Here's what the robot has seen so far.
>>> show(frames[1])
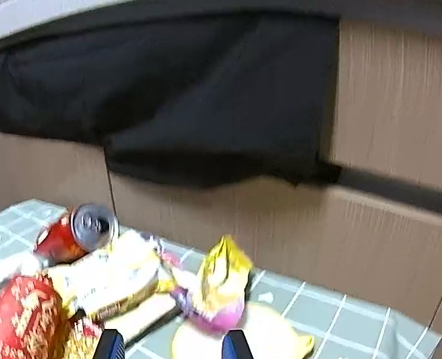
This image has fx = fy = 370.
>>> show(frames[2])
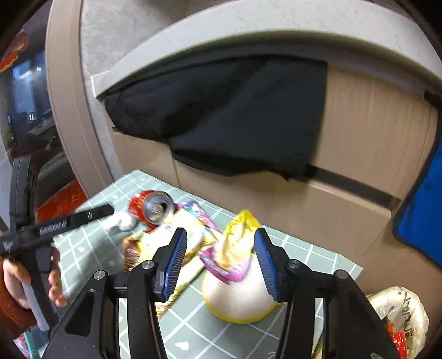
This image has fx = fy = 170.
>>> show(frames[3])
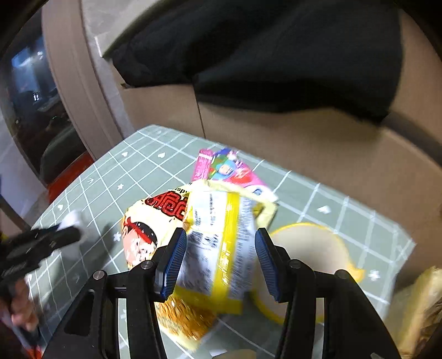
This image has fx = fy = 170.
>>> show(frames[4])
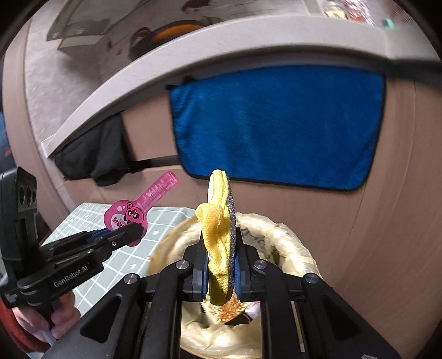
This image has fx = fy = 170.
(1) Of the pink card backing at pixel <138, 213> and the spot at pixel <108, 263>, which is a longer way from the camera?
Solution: The spot at pixel <108, 263>.
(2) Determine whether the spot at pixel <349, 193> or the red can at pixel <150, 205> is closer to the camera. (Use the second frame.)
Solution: The spot at pixel <349, 193>.
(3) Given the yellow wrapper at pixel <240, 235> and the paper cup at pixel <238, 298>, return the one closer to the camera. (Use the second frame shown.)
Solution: The paper cup.
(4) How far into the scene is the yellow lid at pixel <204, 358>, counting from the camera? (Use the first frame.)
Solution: 26.5 cm.
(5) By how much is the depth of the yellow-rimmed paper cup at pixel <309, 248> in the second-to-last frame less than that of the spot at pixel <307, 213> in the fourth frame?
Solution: 17.2 cm.
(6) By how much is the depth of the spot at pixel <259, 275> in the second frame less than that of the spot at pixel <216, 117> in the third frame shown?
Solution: 8.3 cm.
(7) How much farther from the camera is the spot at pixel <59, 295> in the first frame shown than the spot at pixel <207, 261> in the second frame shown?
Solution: 7.5 cm.
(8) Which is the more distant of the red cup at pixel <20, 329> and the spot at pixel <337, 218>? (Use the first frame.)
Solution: The spot at pixel <337, 218>.
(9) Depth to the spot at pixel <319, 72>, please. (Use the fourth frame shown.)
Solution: 17.1 cm.
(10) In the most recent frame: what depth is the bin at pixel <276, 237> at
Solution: 25.0 cm.
